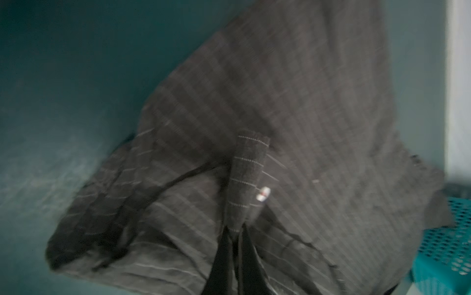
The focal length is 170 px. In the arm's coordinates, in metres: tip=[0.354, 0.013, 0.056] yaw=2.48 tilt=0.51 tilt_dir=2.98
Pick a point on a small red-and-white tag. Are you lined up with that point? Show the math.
Small red-and-white tag: at (264, 193)
Going straight down, the gripper lands at: (212, 208)
Gap right in the picture ~ 0.050 m
Gap up in the picture ~ -0.003 m
Picture right, in the arm's axes = (cos(yaw), sin(yaw)) = (cos(2.48), sin(2.48)) = (-0.789, 0.614)
Picture up, in the arm's axes = (-sin(yaw), cos(yaw)) = (-0.614, -0.789)
Move = gap right * picture right + gap up * picture up = 0.050 * (-0.789, 0.614) + (-0.003) * (-0.614, -0.789) = (-0.038, 0.033) m
New position = tip + move = (0.354, 0.013) + (-0.038, 0.033) = (0.316, 0.046) m
Length of the move = sqrt((-0.038)**2 + 0.033**2) = 0.050 m
Lined up (within 0.02 m)? 0.050 >= 0.02, so no
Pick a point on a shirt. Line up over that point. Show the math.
Shirt: at (293, 102)
Going straight down, the gripper lands at: (212, 208)
Gap right in the picture ~ 0.080 m
Gap up in the picture ~ 0.072 m
Picture right, in the arm's axes = (cos(yaw), sin(yaw)) = (cos(2.48), sin(2.48)) = (-0.789, 0.614)
Picture up, in the arm's axes = (-sin(yaw), cos(yaw)) = (-0.614, -0.789)
Move = gap right * picture right + gap up * picture up = 0.080 * (-0.789, 0.614) + 0.072 * (-0.614, -0.789) = (-0.107, -0.008) m
New position = tip + move = (0.354, 0.013) + (-0.107, -0.008) = (0.247, 0.005) m
Length of the move = sqrt((-0.107)**2 + (-0.008)**2) = 0.107 m
Lined up to begin with (within 0.02 m)? 0.107 >= 0.02, so no
